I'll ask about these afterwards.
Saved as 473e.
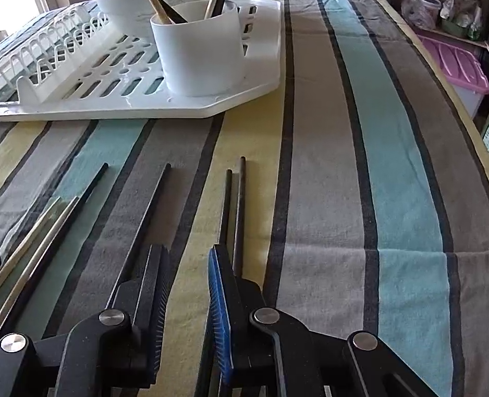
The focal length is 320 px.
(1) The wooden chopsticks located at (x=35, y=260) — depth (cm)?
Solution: 15.8 cm.
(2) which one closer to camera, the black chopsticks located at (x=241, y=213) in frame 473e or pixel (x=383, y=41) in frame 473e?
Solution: The black chopsticks located at (x=241, y=213) in frame 473e.
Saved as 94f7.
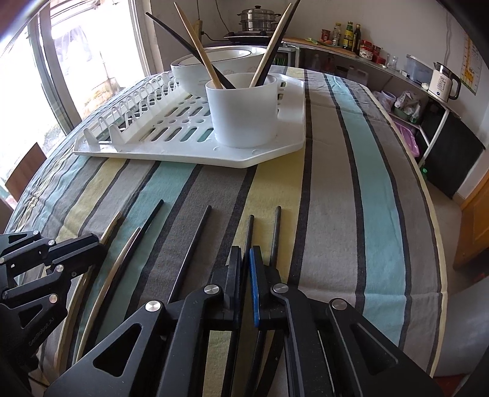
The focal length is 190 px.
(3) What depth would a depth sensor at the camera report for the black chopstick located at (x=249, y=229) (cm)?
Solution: 14.0 cm.
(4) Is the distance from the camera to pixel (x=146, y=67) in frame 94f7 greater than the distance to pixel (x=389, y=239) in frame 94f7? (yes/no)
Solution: Yes.
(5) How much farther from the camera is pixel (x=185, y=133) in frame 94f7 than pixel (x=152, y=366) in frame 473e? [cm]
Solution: 14.1 cm.
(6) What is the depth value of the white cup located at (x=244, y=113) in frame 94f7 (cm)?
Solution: 14.5 cm.
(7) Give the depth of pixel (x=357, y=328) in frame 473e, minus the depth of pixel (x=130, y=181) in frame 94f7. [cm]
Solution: -3.9 cm.
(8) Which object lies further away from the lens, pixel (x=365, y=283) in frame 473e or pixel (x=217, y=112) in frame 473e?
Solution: Pixel (x=217, y=112) in frame 473e.
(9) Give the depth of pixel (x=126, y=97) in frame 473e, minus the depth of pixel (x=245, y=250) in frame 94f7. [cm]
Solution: 11.5 cm.
